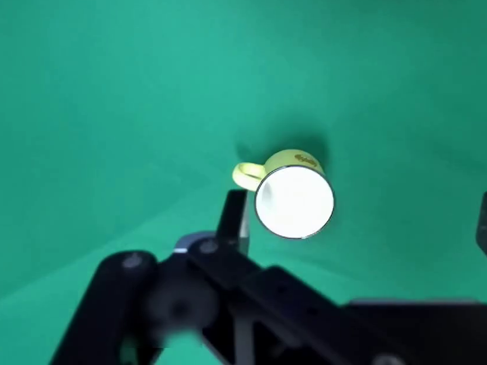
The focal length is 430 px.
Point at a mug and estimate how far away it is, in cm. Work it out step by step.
Position in the image: (287, 181)
Edge pixels: (255, 212), (322, 169)
Apparent size = √((322 - 255)² + (212 - 169)²) = 80 px
Physical size ≈ 9.3 cm
Distance = focal length · physical size / apparent size = 430 · 9.3 / 80 = 50.0 cm
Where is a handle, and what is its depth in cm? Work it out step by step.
Position in the image: (249, 172)
Edge pixels: (234, 167), (260, 180)
Apparent size = √((260 - 234)² + (180 - 167)²) = 29 px
Physical size ≈ 3.6 cm
Distance = focal length · physical size / apparent size = 430 · 3.6 / 29 = 53.4 cm
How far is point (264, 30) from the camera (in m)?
0.524
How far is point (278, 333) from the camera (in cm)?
8.2
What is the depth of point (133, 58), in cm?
52.8
